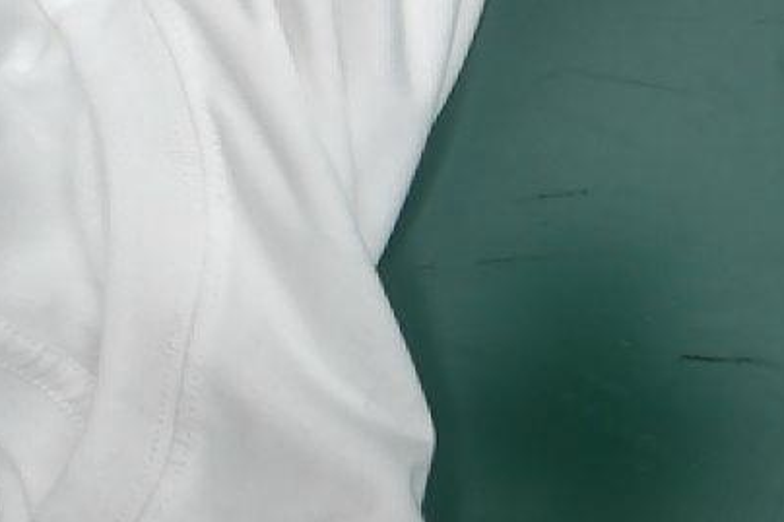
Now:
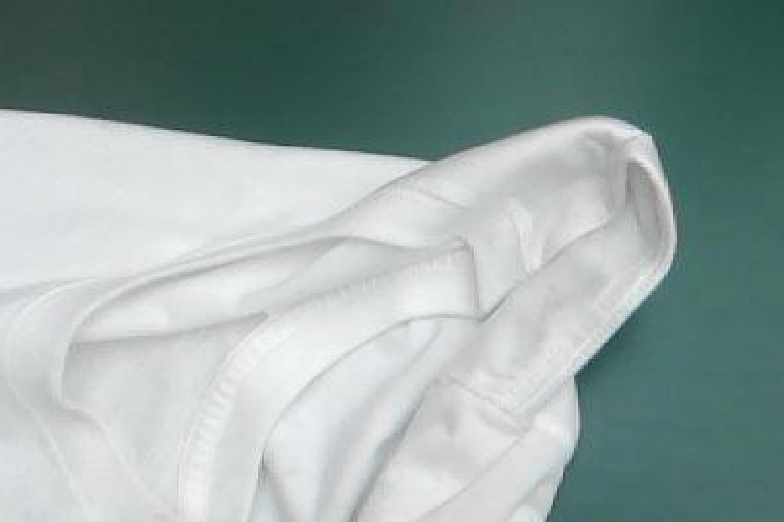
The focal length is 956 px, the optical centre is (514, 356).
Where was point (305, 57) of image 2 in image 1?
out of view
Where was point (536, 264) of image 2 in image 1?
out of view
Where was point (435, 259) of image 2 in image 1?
out of view
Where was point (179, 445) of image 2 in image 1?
out of view
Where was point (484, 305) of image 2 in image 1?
out of view
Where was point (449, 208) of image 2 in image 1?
out of view
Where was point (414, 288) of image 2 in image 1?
out of view
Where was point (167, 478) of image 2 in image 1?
out of view
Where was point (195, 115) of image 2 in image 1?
out of view
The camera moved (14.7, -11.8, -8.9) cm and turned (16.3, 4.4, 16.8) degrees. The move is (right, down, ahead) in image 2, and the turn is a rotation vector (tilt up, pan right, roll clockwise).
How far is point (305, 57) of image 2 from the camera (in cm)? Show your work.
Match in image 1: out of view, so can't triangulate
Estimated depth ~ 36.3 cm
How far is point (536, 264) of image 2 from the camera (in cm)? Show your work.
Match in image 1: out of view, so can't triangulate
Estimated depth ~ 33.7 cm
